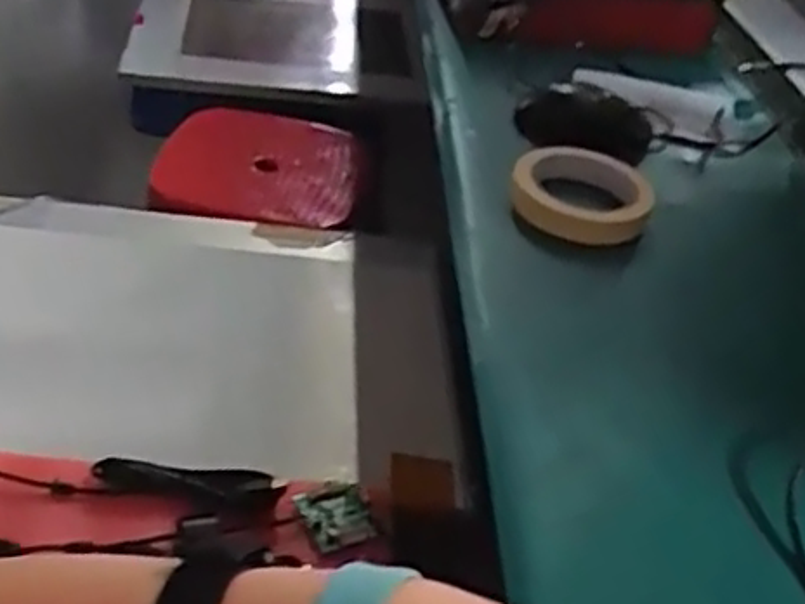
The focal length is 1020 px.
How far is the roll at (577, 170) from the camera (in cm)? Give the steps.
Endpoints: (510, 173), (648, 219)
Actual size ~ 10.7 cm
Size in the image = sqrt((648 - 510)**2 + (219 - 173)**2) = 145 px
Depth = focal length * actual size / size in the image = 1020 * 10.7 / 145 = 75.3 cm
